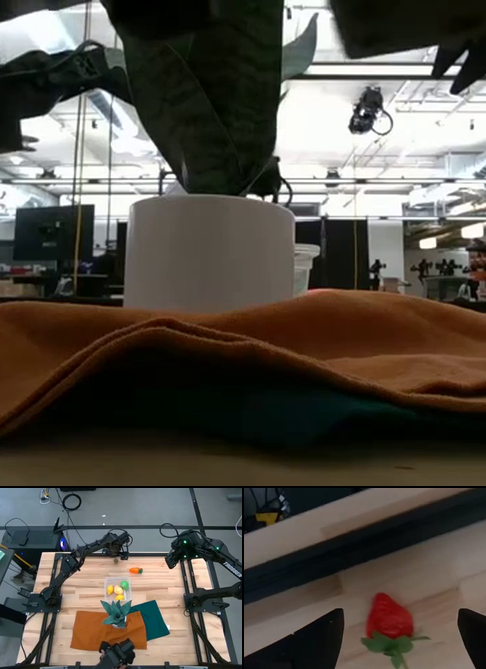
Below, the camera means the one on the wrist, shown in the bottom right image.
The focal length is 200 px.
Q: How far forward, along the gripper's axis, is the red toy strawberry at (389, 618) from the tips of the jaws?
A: 0.6 centimeters
